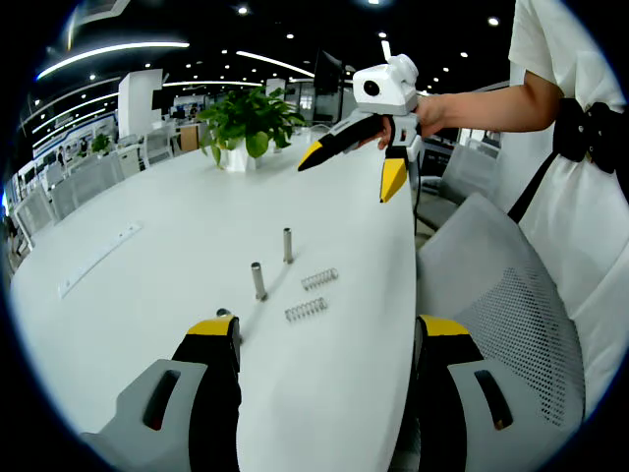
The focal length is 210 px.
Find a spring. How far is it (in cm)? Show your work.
Position in the image: (317, 305)
Endpoints: (286, 316), (326, 303)
Size in the image = √((326 - 286)² + (316 - 303)²) = 42 px
Real size ≈ 5.3 cm
Distance = focal length · real size / size in the image = 210 · 5.3 / 42 = 26.5 cm
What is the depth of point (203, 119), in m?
0.600
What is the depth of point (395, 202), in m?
0.561
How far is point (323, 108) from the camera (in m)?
5.274
